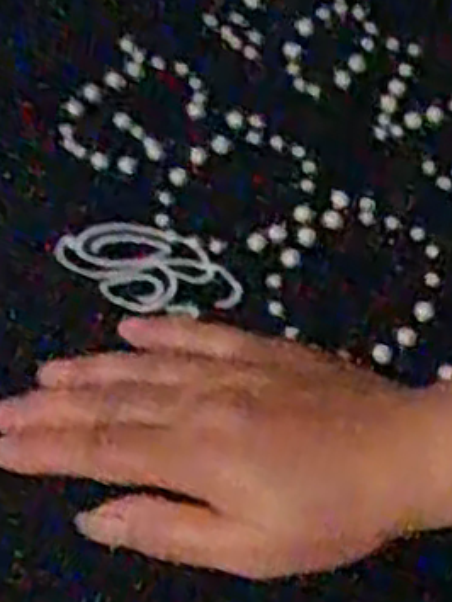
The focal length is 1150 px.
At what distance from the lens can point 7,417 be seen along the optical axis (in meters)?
0.456

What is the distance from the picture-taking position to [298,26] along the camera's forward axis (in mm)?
559

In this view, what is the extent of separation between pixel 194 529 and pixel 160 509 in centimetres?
1.5

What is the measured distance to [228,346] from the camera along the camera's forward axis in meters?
0.446

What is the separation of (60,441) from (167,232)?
11.1cm

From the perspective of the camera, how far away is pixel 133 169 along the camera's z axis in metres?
0.531

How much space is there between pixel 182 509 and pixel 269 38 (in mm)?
259

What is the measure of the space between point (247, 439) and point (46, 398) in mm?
91

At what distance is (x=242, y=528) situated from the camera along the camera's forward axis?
1.319 ft

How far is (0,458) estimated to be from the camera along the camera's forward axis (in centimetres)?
44.4

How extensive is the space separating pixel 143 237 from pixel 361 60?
0.444 ft

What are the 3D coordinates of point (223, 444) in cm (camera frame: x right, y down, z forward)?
(-0.1, 5.1, 40.6)

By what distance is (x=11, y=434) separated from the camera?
1.465ft

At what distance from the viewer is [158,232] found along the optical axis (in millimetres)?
503

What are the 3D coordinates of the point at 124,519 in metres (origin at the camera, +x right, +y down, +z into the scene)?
(-0.036, 0.078, 0.412)

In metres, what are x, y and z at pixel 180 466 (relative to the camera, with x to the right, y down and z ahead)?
(-0.016, 0.059, 0.410)

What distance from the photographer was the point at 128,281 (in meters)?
0.493

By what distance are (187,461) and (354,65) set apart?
227mm
